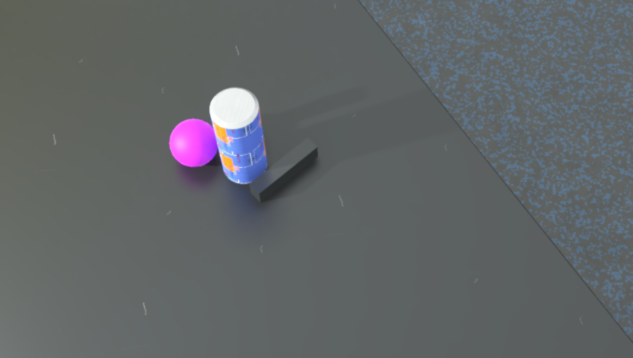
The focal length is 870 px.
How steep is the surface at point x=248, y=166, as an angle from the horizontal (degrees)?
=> 90
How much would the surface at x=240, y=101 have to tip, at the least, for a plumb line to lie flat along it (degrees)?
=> 90
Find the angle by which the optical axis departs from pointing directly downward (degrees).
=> 28
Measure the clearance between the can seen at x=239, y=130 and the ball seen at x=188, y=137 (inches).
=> 0.3
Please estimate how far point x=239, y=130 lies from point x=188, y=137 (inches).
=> 4.1
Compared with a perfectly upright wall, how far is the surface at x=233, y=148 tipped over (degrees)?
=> 0
